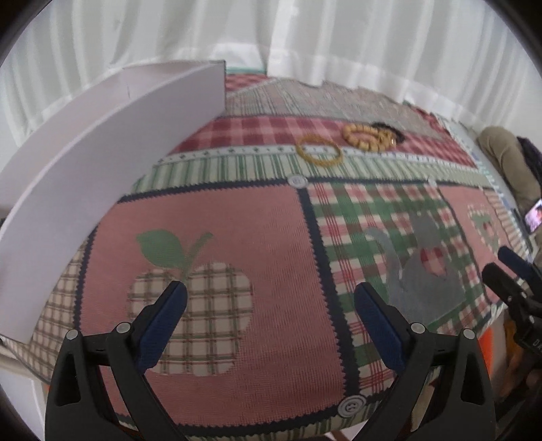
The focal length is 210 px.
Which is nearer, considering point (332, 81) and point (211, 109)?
point (211, 109)

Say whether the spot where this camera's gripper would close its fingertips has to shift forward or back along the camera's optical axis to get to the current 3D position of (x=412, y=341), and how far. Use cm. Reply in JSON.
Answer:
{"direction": "back", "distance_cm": 7.4}

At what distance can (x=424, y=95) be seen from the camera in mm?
464

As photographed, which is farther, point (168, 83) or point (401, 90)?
point (401, 90)

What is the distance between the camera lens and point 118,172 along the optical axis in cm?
19.1

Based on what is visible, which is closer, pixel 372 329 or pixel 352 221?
pixel 372 329

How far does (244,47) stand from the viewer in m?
0.443

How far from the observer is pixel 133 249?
6.87 inches

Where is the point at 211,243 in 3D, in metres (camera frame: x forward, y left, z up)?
(0.186, 0.053, -0.018)

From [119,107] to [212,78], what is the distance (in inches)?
6.14

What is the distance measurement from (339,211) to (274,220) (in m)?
0.073

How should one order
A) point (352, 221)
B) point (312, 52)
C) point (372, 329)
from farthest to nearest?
point (312, 52)
point (352, 221)
point (372, 329)

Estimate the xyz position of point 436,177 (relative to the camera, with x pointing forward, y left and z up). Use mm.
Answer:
(284, -304, 86)

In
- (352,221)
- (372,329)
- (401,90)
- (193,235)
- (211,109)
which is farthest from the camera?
(401,90)

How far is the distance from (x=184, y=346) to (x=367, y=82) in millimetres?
752

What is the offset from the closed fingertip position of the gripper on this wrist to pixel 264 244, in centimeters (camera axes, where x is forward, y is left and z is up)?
(5.9, 0.4, 1.7)

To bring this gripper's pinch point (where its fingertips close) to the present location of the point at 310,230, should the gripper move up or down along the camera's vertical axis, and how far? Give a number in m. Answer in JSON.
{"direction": "up", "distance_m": 0.029}

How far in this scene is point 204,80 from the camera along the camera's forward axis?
9.48 inches

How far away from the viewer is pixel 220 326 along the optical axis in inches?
5.66

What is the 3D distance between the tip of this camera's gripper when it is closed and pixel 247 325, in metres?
0.049

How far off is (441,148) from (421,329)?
1.761ft

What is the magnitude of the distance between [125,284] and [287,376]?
0.160 metres

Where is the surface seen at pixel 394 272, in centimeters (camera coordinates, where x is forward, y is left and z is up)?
(18.0, -12.6, -4.9)

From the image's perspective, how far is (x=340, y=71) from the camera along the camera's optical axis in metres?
0.453

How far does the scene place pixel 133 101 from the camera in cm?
16.2

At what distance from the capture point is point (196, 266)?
172mm

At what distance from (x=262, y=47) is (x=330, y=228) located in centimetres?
56.9
